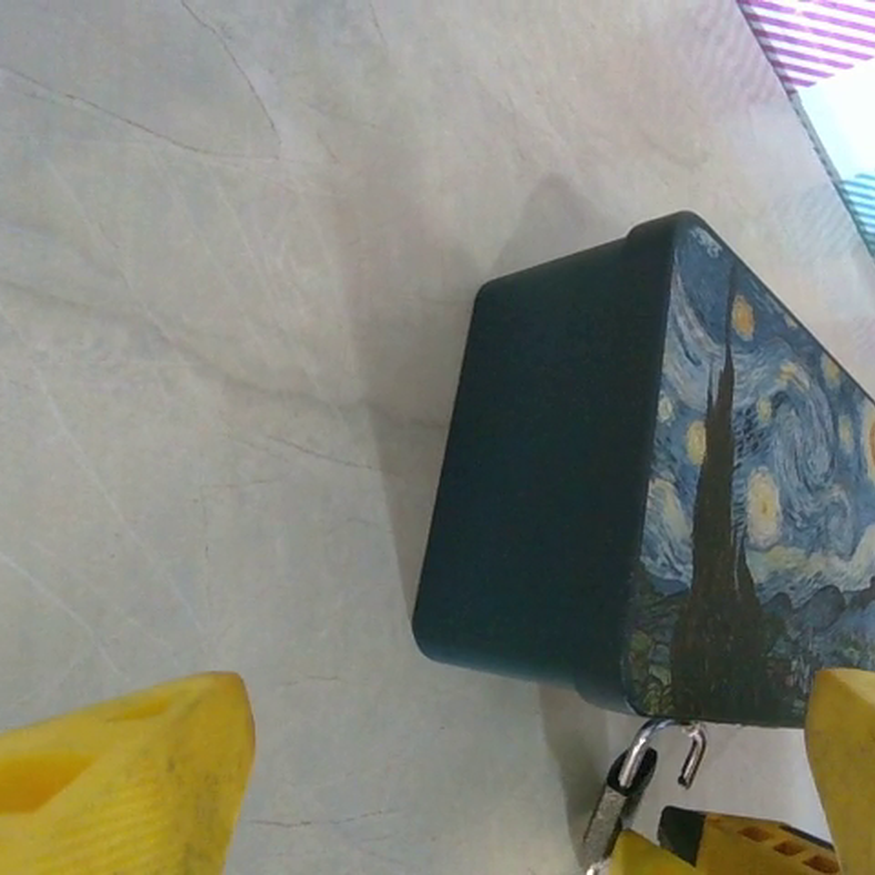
Q1. Is the padlock near x=620, y=802 less than 0.3 m away from the gripper tips or not?
A1. yes

Q2. How far does the arm still need to advance before the fingertips are even with the tin near x=551, y=474 (m)?
A2. 0.092 m

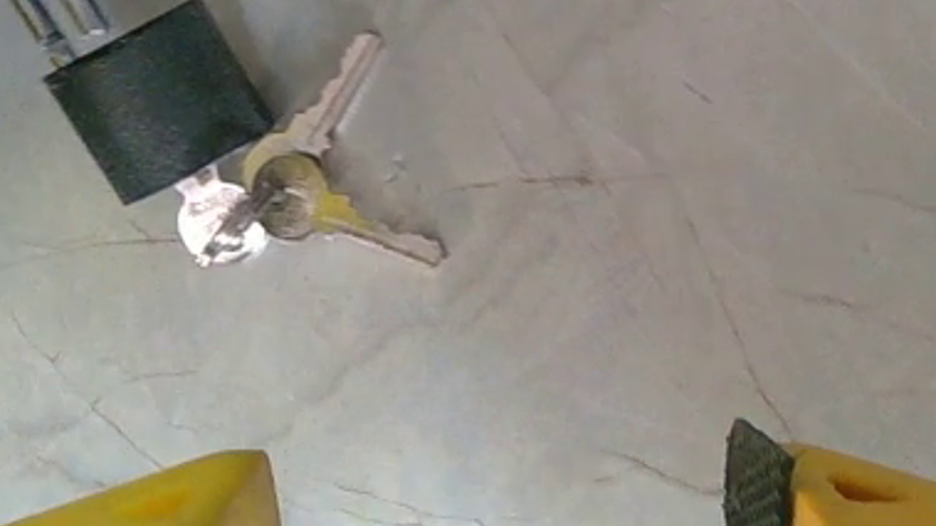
Q3. Is the padlock near x=164, y=102 less than 0.2 m away from the gripper tips or not?
A3. yes

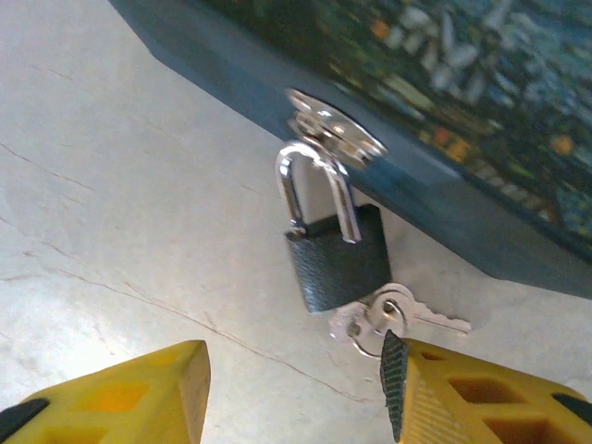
Q4. Is the small dark padlock near x=338, y=264 less than 0.079 m away from the gripper tips or not?
A4. yes

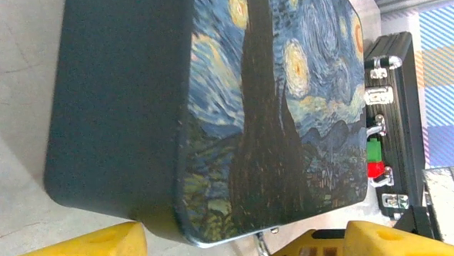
Q5. Is the blue painted tin near x=269, y=77 less than 0.1 m away from the gripper tips or not?
A5. yes

